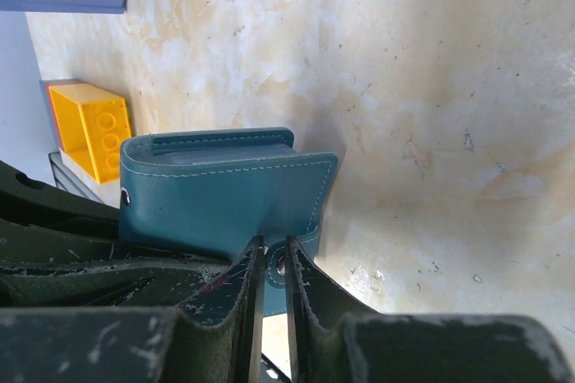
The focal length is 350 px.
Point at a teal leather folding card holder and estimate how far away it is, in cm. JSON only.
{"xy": [220, 187], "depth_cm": 12.2}
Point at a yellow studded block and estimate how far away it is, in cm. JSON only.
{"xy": [91, 112], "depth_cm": 25.3}
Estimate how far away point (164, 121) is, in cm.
24.1
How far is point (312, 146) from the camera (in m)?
0.150
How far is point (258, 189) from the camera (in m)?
0.129
